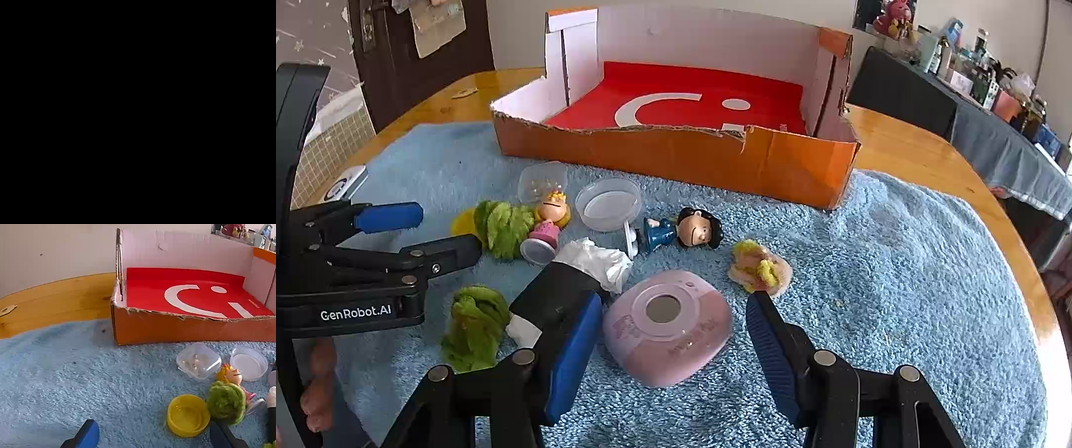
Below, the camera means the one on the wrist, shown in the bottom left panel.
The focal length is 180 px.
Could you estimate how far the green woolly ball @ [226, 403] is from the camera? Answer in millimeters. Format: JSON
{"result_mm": 103}
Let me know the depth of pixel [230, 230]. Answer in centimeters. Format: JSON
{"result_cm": 107.8}
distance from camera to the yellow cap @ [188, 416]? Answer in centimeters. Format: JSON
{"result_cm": 11.4}
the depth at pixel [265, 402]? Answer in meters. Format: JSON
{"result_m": 0.121}
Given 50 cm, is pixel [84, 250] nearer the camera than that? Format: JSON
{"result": false}
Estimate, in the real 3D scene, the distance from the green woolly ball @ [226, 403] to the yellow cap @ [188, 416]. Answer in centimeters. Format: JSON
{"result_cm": 2.9}
